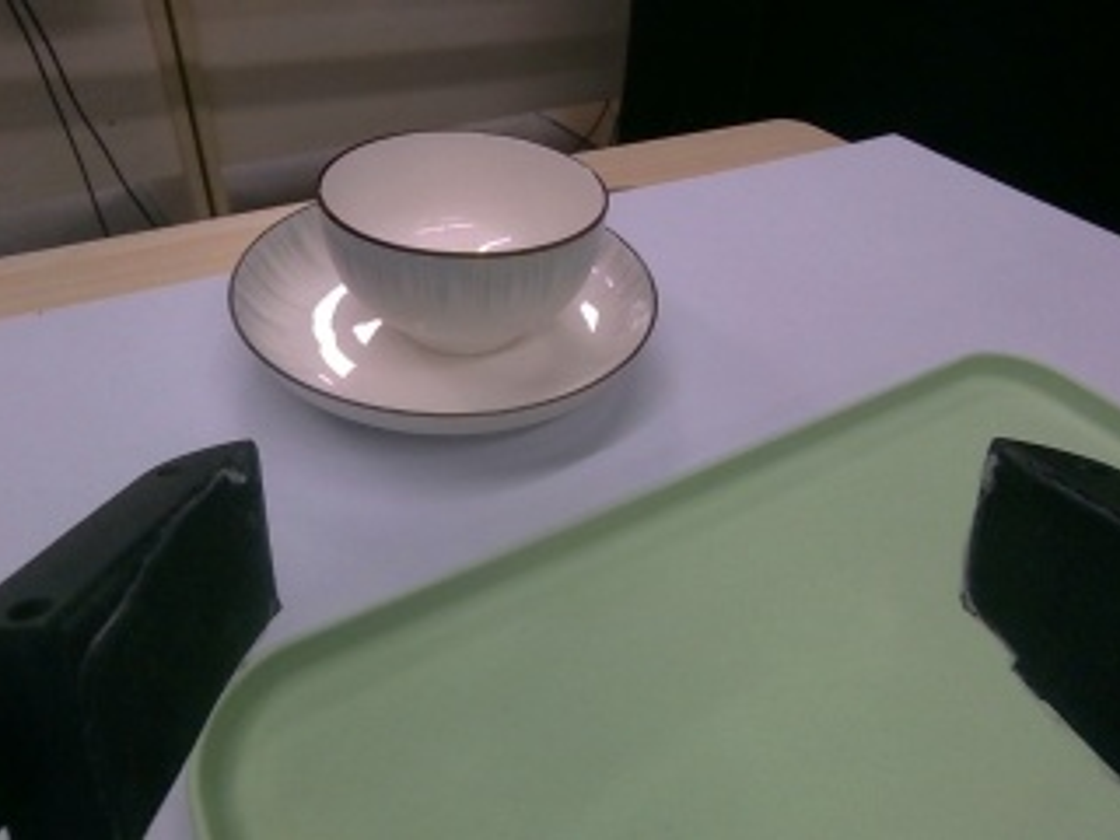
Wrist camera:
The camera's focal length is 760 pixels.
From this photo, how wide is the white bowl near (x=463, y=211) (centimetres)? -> 10.2cm
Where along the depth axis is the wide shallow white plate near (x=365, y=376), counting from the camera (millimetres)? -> 316mm
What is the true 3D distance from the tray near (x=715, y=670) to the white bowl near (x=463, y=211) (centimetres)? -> 22.5cm
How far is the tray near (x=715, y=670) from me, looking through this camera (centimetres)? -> 22.9cm
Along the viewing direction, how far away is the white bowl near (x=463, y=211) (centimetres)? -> 34.7cm
